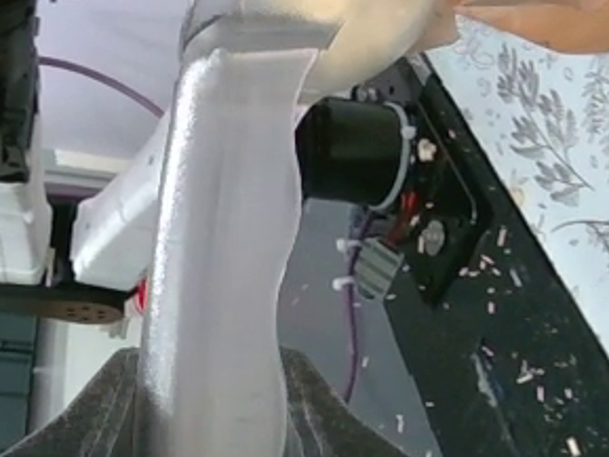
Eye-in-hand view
Operator: What depth does the camera see the surface at x=420, y=413 at?
(A) 46.2 cm
(B) 85.0 cm
Robot: A
Operator: What depth does the camera see the surface at x=93, y=9 at?
(A) 73.6 cm
(B) 156.4 cm
Robot: A
Operator: What depth does the camera see the surface at x=114, y=409 at?
(A) 6.3 cm
(B) 10.8 cm
Robot: B
Operator: What depth does the camera see the surface at x=211, y=321 at?
(A) 12.2 cm
(B) 3.9 cm
(C) 8.3 cm
(D) 5.7 cm
Robot: A
Operator: What depth does the camera see the surface at x=329, y=329 at?
(A) 108.8 cm
(B) 61.4 cm
(C) 34.6 cm
Robot: B
Operator: What depth does the camera see the surface at x=49, y=91 at?
(A) 49.4 cm
(B) 77.6 cm
Robot: B
Operator: In this photo, does the surface at x=544, y=205 lie less than 20 cm from the point the shot was taken from?
(A) Yes
(B) No
Robot: B
Operator: If you measured straight from the surface at x=93, y=9 to the surface at x=49, y=91 with a ruler, what would you get?
(A) 9.4 cm
(B) 5.0 cm
Robot: A
